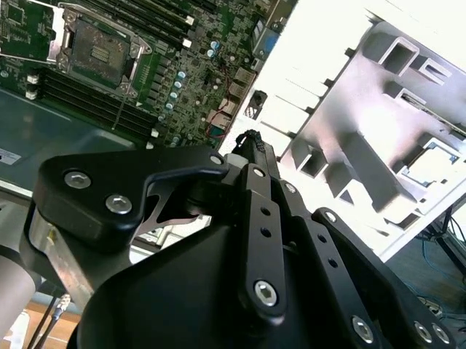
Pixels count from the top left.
The grey holder block at x=394, y=52 is roughly 5.3 cm across.
In this image, the depth of the grey holder block at x=394, y=52 is roughly 30.6 cm.
